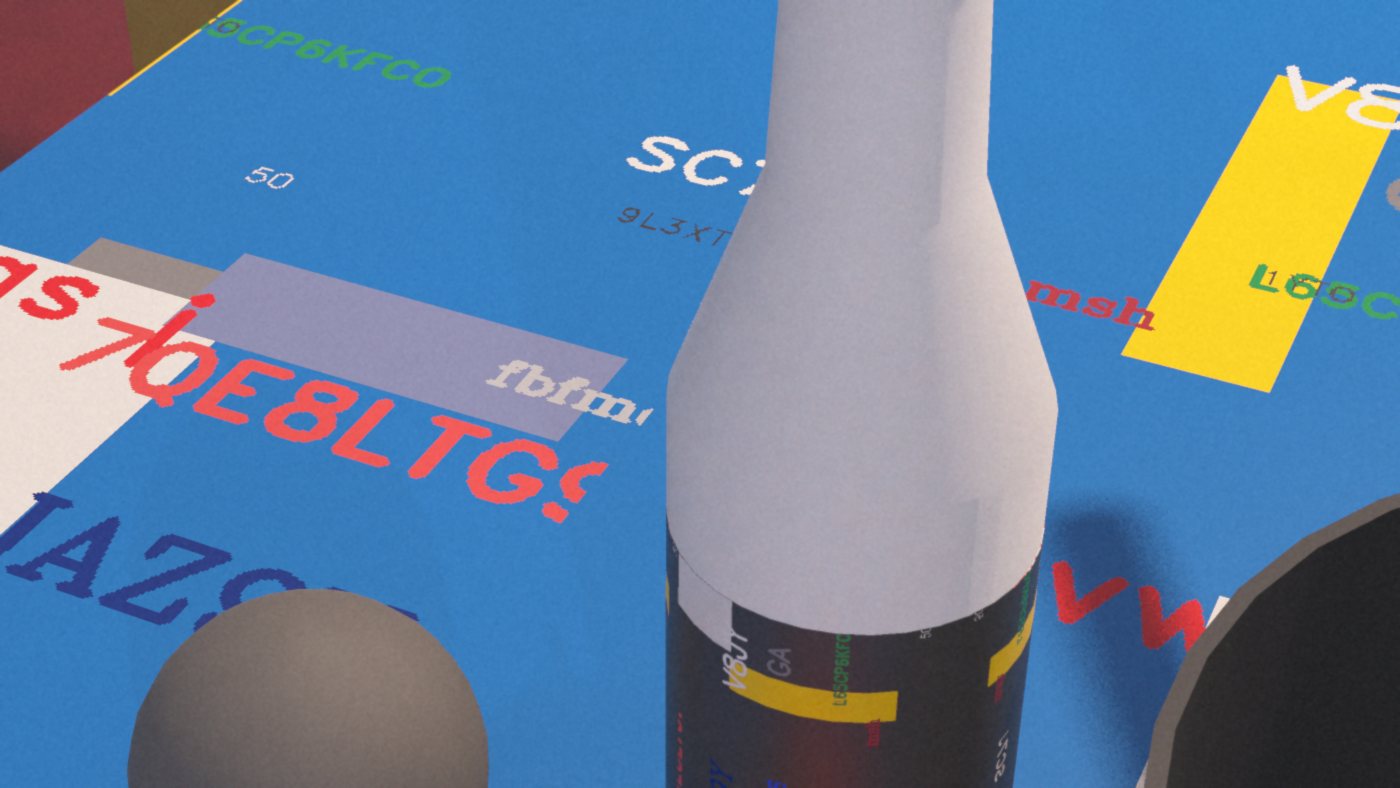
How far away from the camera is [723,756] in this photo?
38.2 centimetres

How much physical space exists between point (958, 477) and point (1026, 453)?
0.014 m

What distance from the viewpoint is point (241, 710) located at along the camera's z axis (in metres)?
0.417

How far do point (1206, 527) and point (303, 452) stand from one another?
217 millimetres

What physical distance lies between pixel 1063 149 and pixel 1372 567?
33.2 centimetres

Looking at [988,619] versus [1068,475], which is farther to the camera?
[1068,475]

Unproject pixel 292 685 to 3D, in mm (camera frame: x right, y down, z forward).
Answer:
(-72, 51, 419)

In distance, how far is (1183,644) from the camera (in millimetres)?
527

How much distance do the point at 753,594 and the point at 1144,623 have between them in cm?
19.8

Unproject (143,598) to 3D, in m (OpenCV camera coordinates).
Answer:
(-0.125, 0.046, 0.536)

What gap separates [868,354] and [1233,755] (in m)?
0.101

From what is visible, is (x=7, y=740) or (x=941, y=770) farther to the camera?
(x=7, y=740)

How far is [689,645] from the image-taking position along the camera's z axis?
1.239ft

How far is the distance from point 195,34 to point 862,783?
0.460m

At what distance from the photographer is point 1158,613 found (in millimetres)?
535

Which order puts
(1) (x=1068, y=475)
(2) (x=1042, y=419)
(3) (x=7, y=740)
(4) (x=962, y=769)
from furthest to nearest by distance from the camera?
(1) (x=1068, y=475), (3) (x=7, y=740), (4) (x=962, y=769), (2) (x=1042, y=419)

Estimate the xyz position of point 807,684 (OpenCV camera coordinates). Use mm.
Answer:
(16, 44, 363)

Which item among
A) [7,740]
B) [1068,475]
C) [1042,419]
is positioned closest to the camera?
[1042,419]

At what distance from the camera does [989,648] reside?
0.368 metres

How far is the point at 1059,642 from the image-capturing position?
20.74 inches

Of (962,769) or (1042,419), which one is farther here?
(962,769)

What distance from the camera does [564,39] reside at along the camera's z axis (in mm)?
756

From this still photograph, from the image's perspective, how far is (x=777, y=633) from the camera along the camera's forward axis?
1.180 ft
